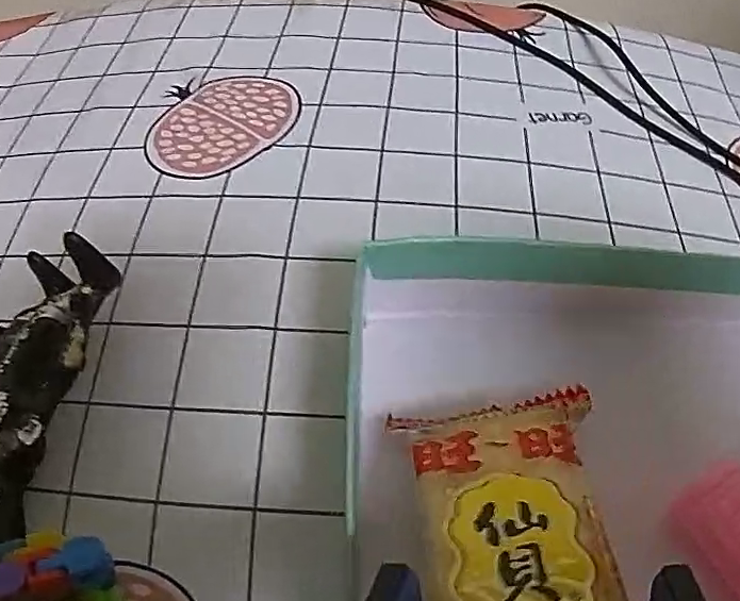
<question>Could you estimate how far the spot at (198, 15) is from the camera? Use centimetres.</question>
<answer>33.5 centimetres</answer>
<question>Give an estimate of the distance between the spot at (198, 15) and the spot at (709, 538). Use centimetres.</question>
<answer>34.8 centimetres</answer>
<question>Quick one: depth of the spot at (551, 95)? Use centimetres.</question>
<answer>28.6 centimetres</answer>
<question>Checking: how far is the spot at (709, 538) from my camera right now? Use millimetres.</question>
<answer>147 millimetres</answer>
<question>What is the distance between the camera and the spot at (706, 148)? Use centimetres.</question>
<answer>27.2 centimetres</answer>
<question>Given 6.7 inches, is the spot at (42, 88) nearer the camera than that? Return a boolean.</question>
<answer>false</answer>
